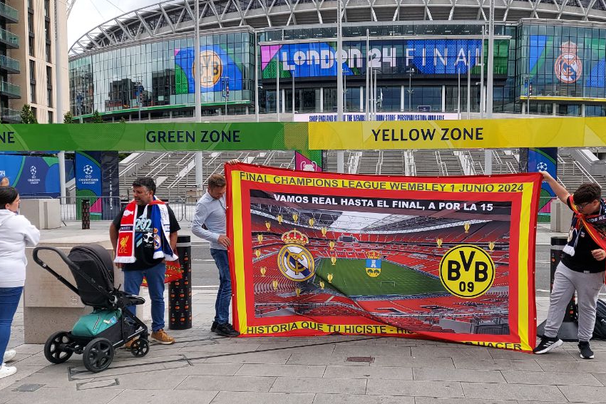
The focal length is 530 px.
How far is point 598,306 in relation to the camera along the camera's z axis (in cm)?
570

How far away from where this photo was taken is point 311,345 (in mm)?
5640

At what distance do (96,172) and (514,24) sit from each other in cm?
6648

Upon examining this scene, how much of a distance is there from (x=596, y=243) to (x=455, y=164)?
115 ft

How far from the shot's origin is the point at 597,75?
7091 cm

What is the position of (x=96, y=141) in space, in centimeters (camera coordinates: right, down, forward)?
(-816, -242, 2150)

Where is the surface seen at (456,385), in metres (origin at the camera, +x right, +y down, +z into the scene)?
(1.32, 1.57, 4.44)

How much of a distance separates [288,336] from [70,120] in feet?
177

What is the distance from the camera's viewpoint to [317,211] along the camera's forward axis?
571 centimetres

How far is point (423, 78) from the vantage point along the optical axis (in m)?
74.1

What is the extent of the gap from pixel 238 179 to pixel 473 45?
73474mm

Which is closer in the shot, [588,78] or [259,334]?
[259,334]

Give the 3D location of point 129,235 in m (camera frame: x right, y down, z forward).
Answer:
(-1.72, 0.33, 5.39)

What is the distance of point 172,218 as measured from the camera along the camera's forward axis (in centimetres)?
577

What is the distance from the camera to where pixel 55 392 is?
4.55m

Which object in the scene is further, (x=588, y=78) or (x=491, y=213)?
(x=588, y=78)

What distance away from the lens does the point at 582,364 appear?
4902 millimetres

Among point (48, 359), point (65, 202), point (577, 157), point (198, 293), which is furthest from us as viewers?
point (577, 157)

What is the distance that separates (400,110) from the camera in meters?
76.8

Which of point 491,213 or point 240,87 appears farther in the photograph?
point 240,87

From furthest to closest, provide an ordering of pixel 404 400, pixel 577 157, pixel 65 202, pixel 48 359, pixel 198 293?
1. pixel 577 157
2. pixel 65 202
3. pixel 198 293
4. pixel 48 359
5. pixel 404 400

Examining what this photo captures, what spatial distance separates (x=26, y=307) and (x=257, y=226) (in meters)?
2.57

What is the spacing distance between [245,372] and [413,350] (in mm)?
1741
